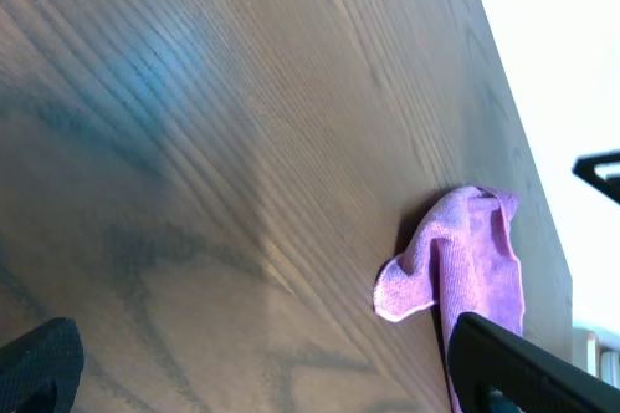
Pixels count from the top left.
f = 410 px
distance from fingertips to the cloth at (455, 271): 30.6 cm
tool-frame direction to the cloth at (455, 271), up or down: down
